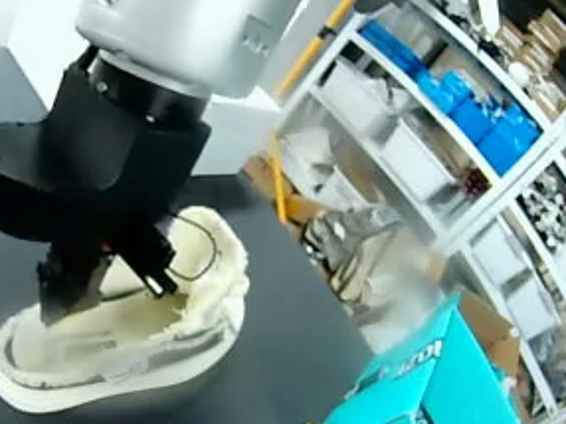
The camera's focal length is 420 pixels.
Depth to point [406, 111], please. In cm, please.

227.9 cm

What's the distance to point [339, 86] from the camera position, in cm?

234.7 cm

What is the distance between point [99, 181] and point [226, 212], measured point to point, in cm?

44.7 cm

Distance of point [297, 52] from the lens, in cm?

236.8 cm

